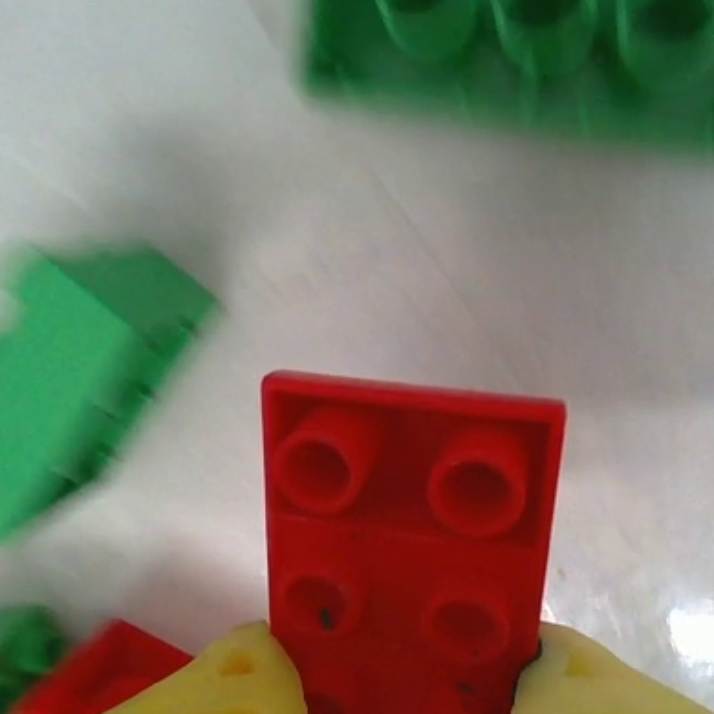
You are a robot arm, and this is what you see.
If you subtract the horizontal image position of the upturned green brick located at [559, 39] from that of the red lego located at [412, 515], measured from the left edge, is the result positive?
no
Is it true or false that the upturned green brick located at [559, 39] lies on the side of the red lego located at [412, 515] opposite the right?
false
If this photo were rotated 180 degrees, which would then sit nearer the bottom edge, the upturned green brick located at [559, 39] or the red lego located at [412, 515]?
the upturned green brick
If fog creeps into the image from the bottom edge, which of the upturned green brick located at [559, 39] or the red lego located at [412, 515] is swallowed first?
the red lego
